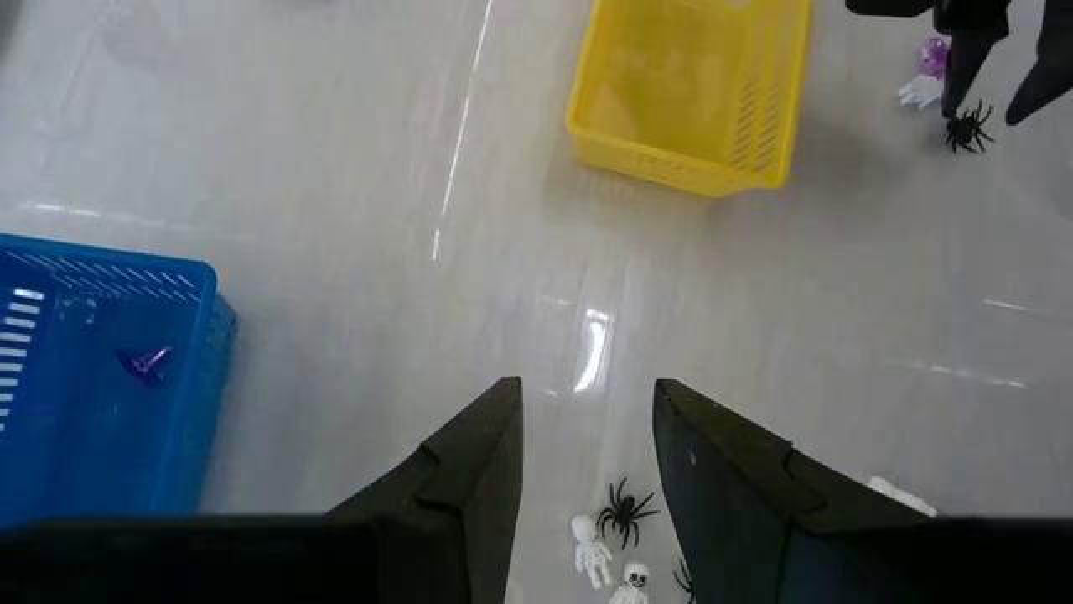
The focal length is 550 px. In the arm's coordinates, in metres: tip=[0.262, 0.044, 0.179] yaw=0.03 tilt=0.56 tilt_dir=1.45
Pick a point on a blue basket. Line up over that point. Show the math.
Blue basket: at (106, 435)
Going straight down, the gripper lands at: (529, 413)
Error right in the image ≈ -0.207 m
Error up in the image ≈ -0.011 m
Image right, in the arm's axes = (cos(yaw), sin(yaw)) = (cos(0.03), sin(0.03)) = (1.000, 0.030)
Image up, in the arm's axes = (-sin(yaw), cos(yaw)) = (-0.030, 1.000)
Move = error right × image right + error up × image up = -0.207 × (1.000, 0.030) + (-0.011) × (-0.030, 1.000) = (-0.207, -0.017) m
Goal = tip + move = (0.262, 0.044) + (-0.207, -0.017) = (0.055, 0.027) m
Length of the move = √((-0.207)² + (-0.017)²) = 0.208 m
Lined up already (within 0.02 m)? 0.208 ≥ 0.02, so no
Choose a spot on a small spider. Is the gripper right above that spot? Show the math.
Small spider: at (621, 512)
Going straight down, the gripper lands at: (529, 413)
Error right in the image ≈ 0.050 m
Error up in the image ≈ -0.051 m
Image right, in the arm's axes = (cos(yaw), sin(yaw)) = (cos(0.03), sin(0.03)) = (1.000, 0.030)
Image up, in the arm's axes = (-sin(yaw), cos(yaw)) = (-0.030, 1.000)
Move = error right × image right + error up × image up = 0.050 × (1.000, 0.030) + (-0.051) × (-0.030, 1.000) = (0.052, -0.049) m
Goal = tip + move = (0.262, 0.044) + (0.052, -0.049) = (0.314, -0.005) m
Length of the move = √(0.052² + (-0.049)²) = 0.071 m
Lined up (within 0.02 m)? 0.071 ≥ 0.02, so no
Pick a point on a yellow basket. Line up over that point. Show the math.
Yellow basket: at (691, 66)
Going straight down, the gripper lands at: (529, 413)
Error right in the image ≈ 0.098 m
Error up in the image ≈ 0.209 m
Image right, in the arm's axes = (cos(yaw), sin(yaw)) = (cos(0.03), sin(0.03)) = (1.000, 0.030)
Image up, in the arm's axes = (-sin(yaw), cos(yaw)) = (-0.030, 1.000)
Move = error right × image right + error up × image up = 0.098 × (1.000, 0.030) + 0.209 × (-0.030, 1.000) = (0.092, 0.212) m
Goal = tip + move = (0.262, 0.044) + (0.092, 0.212) = (0.354, 0.256) m
Length of the move = √(0.092² + 0.212²) = 0.231 m
Lined up already (within 0.02 m)? 0.231 ≥ 0.02, so no
